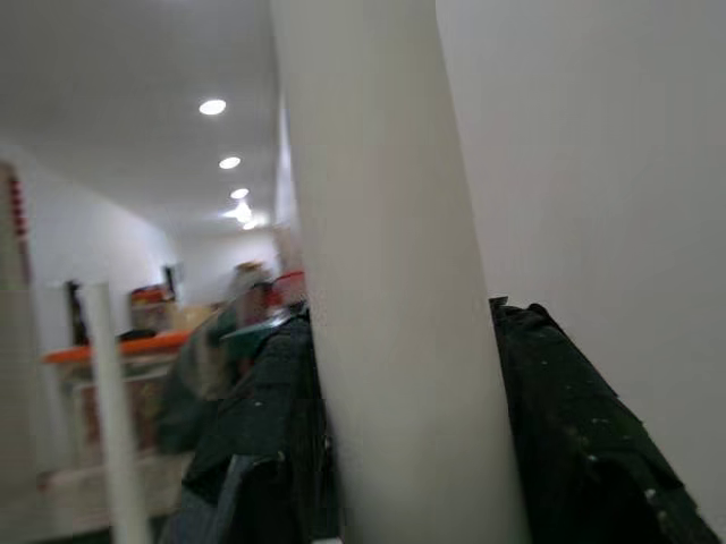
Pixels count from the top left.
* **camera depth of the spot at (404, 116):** 68mm
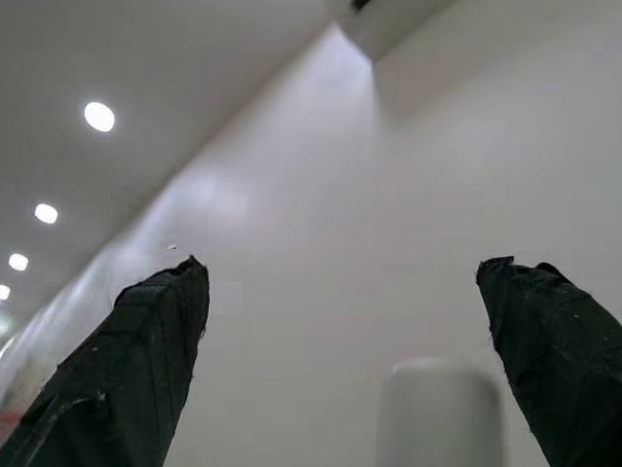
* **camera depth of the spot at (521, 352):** 81mm
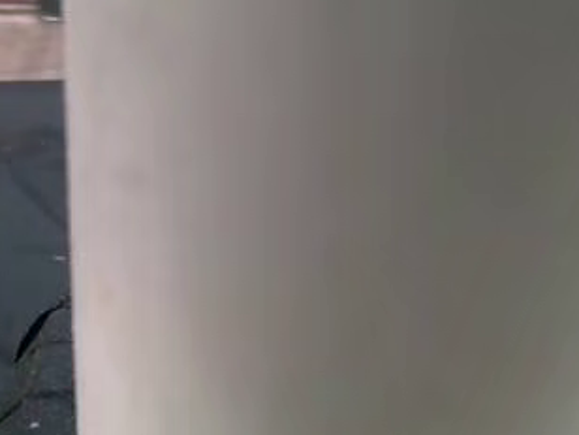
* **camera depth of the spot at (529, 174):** 47mm
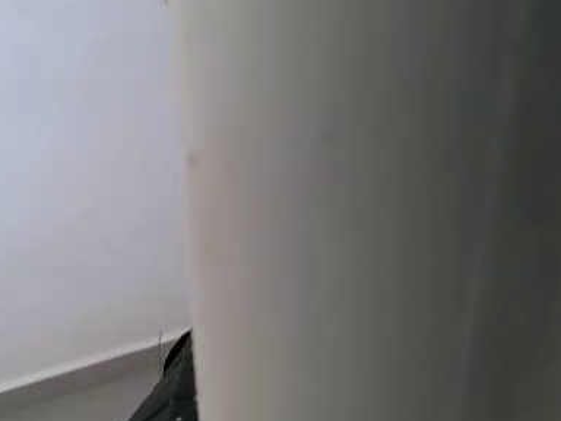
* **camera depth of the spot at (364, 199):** 40mm
